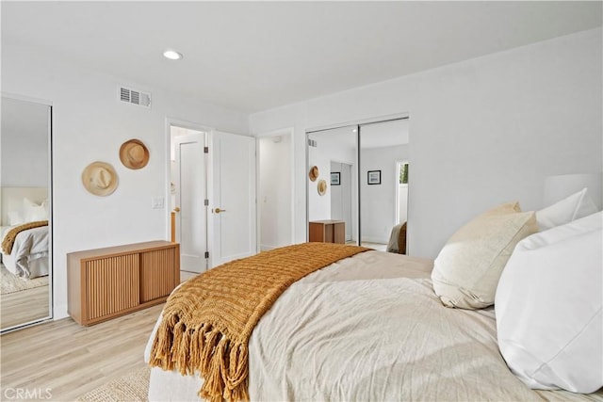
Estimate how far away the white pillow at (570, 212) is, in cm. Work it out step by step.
Opposite edges: (537, 225), (592, 199)
True size ≈ 25.0 cm
Size in pixels = sqrt((592 - 537)^2 + (225 - 199)^2) = 61 px
Focal length ≈ 310 px
Depth = focal length * true size / size in pixels = 310 * 25.0 / 61 = 127.0 cm
